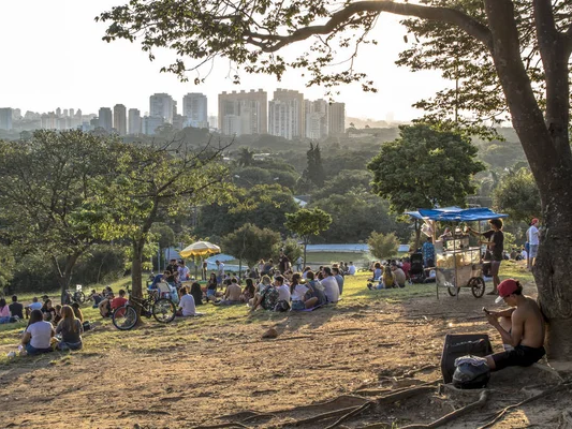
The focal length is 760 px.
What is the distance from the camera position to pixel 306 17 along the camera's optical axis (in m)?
9.65

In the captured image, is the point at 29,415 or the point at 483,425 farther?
the point at 29,415

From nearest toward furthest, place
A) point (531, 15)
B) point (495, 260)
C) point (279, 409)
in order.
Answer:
point (279, 409) < point (531, 15) < point (495, 260)

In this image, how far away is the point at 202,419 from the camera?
7.70 metres

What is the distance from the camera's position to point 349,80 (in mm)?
10920

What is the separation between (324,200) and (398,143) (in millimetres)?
37475

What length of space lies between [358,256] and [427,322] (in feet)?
141

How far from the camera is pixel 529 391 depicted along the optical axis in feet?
23.8

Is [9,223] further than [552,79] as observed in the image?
Yes

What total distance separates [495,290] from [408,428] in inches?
372

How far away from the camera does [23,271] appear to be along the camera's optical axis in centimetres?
4296

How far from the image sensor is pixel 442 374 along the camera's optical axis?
7.89 m

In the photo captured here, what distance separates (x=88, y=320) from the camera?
19387mm

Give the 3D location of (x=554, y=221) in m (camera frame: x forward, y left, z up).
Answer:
(8.03, -2.83, -0.07)

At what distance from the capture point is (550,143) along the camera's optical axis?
822 cm

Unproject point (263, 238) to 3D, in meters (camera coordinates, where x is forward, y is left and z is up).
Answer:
(39.30, 1.17, -1.25)

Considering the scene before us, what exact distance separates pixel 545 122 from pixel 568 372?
276 centimetres

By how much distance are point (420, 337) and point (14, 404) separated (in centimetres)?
569

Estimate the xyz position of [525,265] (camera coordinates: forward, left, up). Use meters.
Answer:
(23.68, -7.45, -1.59)

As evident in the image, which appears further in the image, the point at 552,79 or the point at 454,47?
the point at 454,47

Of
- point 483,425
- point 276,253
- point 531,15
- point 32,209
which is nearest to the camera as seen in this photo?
point 483,425

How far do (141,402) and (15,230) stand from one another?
774 inches

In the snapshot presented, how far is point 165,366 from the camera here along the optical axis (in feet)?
36.3
